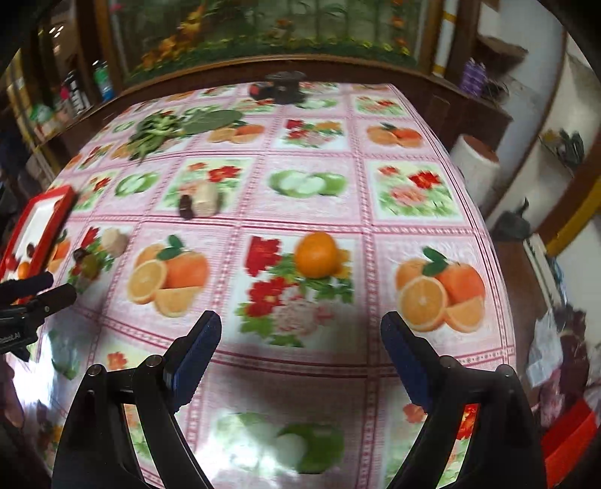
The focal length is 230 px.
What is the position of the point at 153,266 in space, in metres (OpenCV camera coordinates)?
(-0.137, 0.015, 0.188)

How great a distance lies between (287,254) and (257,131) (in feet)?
0.743

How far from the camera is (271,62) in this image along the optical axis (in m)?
0.848

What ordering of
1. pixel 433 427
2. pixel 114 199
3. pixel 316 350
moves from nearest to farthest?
1. pixel 433 427
2. pixel 316 350
3. pixel 114 199

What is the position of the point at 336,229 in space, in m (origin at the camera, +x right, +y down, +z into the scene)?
(0.035, -0.020, 0.208)

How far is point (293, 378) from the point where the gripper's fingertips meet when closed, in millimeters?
51

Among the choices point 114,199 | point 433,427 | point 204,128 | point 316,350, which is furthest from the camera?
point 204,128

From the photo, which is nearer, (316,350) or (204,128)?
(316,350)

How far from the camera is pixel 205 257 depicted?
19.4 centimetres

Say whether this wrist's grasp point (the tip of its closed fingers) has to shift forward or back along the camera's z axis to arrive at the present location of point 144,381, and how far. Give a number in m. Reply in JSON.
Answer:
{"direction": "back", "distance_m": 0.073}

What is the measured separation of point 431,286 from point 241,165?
0.245 meters

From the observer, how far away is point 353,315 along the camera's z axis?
0.534 ft

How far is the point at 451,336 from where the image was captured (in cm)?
13.9

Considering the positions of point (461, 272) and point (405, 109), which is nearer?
point (461, 272)

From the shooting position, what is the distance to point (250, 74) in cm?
89.7

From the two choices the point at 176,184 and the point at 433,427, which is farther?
the point at 176,184

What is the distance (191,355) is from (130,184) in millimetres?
300

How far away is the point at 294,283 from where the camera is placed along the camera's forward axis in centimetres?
18.1

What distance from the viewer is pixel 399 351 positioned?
0.085 meters

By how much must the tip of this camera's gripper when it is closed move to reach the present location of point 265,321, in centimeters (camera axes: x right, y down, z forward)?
(-2.6, 1.5, 3.4)

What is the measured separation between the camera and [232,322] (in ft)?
0.534

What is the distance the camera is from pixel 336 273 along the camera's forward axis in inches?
7.21

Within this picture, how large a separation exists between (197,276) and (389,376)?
171mm

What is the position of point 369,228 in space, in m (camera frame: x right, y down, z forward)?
(0.065, -0.021, 0.205)

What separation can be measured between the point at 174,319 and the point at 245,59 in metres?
1.209

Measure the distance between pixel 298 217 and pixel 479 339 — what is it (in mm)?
196

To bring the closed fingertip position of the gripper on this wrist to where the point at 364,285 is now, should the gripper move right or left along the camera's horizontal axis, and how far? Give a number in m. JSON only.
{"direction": "right", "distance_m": 0.050}
